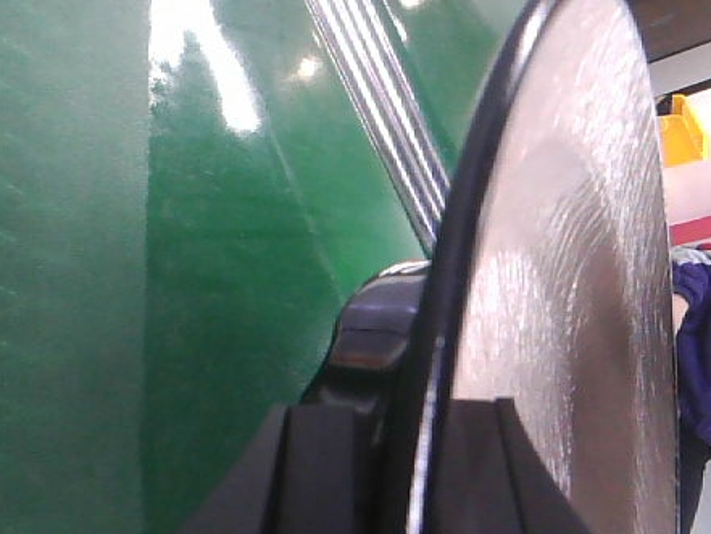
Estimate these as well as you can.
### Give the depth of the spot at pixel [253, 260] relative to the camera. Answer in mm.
450 millimetres

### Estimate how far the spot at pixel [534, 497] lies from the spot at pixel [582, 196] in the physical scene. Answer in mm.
126 millimetres

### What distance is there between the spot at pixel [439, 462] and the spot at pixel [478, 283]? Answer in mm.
78 millimetres

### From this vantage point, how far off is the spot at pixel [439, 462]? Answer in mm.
89 millimetres

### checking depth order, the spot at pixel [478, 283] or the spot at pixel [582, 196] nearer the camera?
the spot at pixel [478, 283]

